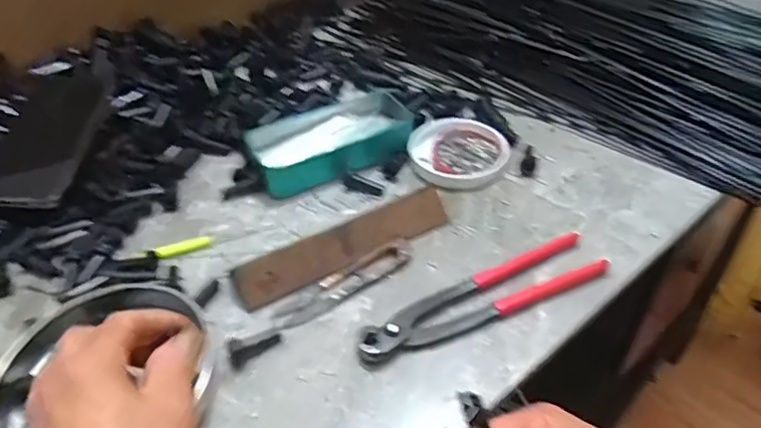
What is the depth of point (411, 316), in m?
0.417
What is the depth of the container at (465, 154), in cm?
55.5
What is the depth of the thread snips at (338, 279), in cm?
44.5
